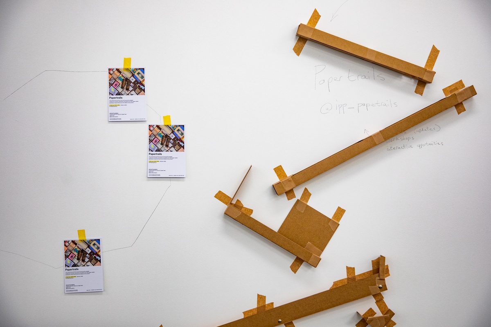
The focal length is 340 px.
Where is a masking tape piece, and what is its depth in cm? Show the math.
Position in the image: (302, 39)
Edges: (295, 53), (316, 9)
Span in pixels = √((316 − 295)² + (53 − 9)²) = 49 px
Real span ≈ 19.1 cm
Depth = focal length × real span / span in pixels = 340 × 19.1 / 49 = 132.5 cm
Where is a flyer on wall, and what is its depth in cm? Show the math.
Position in the image: (83, 266)
Edges: (82, 240), (83, 292)
Span in pixels = √((83 − 82)² + (292 − 240)²) = 52 px
Real span ≈ 20.9 cm
Depth = focal length × real span / span in pixels = 340 × 20.9 / 52 = 136.7 cm
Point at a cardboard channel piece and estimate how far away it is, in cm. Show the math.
Position in the image: (377, 137)
Edges: (274, 189), (474, 89)
Span in pixels = √((474 − 274)² + (189 − 89)²) = 224 px
Real span ≈ 86.9 cm
Depth = focal length × real span / span in pixels = 340 × 86.9 / 224 = 131.9 cm
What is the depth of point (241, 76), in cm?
135.0
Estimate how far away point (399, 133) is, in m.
1.340
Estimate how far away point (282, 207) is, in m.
1.373
